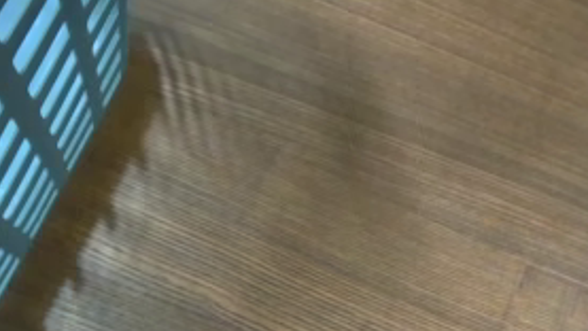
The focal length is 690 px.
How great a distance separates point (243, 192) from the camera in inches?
15.55

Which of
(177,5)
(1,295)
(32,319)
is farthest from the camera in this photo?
(177,5)

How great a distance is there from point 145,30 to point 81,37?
0.156 m

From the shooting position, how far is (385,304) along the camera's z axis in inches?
15.24

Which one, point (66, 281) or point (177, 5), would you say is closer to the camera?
point (66, 281)

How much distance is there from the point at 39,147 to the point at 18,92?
0.197 feet

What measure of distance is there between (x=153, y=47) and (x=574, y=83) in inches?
10.43

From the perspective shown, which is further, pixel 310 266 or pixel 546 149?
pixel 546 149

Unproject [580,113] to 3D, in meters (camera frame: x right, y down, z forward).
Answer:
(0.185, -0.034, 0.433)

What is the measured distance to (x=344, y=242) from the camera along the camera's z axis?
1.292ft

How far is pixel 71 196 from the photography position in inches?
15.08

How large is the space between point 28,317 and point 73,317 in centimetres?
2.2

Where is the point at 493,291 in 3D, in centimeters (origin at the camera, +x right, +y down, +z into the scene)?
(11.8, 7.5, 39.6)

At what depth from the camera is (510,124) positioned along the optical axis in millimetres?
425

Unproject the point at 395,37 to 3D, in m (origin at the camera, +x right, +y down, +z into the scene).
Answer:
(0.064, -0.080, 0.432)

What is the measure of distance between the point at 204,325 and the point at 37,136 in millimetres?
157

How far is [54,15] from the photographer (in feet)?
0.712

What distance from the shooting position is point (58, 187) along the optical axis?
343mm

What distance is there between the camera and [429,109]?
42.2 cm

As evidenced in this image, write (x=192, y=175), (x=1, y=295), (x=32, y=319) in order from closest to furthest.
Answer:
(x=1, y=295) < (x=32, y=319) < (x=192, y=175)

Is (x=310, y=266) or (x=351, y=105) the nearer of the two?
(x=310, y=266)

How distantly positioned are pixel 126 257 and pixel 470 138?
8.40 inches

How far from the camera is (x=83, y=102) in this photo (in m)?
0.314
